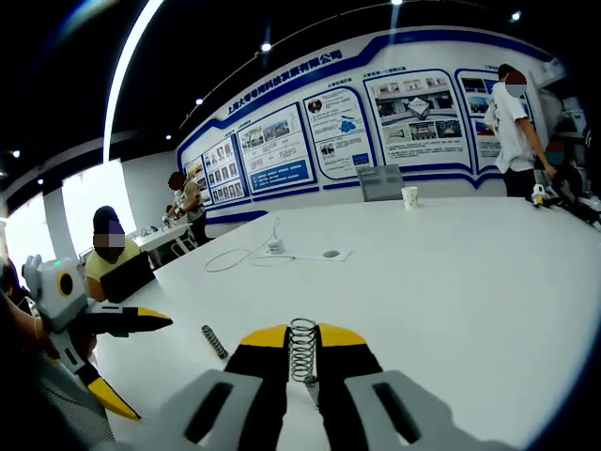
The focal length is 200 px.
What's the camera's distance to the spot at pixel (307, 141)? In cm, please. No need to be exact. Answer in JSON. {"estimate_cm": 222}
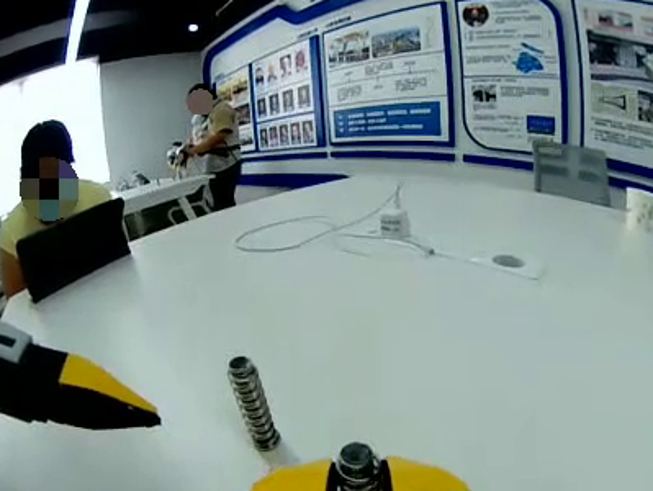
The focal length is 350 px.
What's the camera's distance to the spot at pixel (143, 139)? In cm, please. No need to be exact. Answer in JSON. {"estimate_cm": 401}
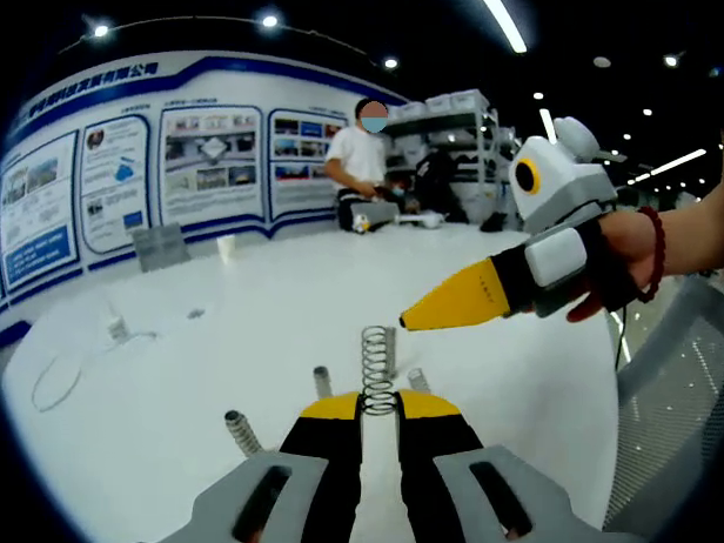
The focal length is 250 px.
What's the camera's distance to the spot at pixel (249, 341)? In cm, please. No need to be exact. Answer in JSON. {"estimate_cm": 32}
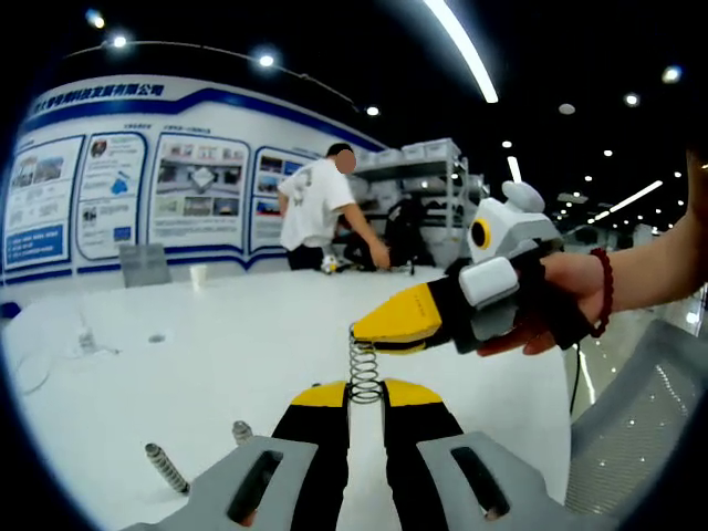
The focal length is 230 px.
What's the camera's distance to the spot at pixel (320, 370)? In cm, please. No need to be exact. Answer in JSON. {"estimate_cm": 32}
